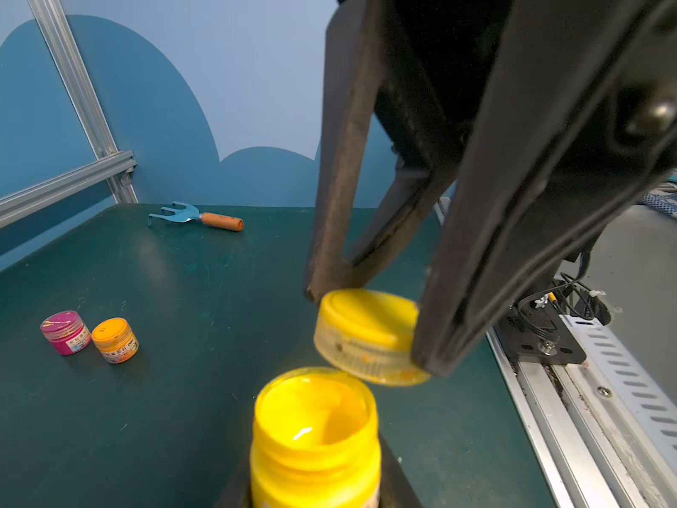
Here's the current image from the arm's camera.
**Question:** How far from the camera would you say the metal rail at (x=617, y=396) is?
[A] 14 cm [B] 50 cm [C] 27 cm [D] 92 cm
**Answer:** [C]

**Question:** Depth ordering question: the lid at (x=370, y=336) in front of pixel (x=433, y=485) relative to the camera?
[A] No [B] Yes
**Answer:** [B]

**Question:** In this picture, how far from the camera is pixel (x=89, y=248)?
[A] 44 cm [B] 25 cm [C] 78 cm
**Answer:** [A]

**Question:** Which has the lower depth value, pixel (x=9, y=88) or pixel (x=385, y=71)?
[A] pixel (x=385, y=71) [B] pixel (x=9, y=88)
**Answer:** [A]

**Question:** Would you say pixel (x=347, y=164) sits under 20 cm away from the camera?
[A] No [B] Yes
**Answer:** [B]

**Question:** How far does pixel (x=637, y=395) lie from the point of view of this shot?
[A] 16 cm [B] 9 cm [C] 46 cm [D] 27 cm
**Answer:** [D]

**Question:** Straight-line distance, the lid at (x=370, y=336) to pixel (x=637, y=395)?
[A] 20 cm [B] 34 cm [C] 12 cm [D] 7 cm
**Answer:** [B]

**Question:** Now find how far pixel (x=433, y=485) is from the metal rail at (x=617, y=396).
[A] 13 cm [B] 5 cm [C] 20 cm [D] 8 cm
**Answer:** [C]

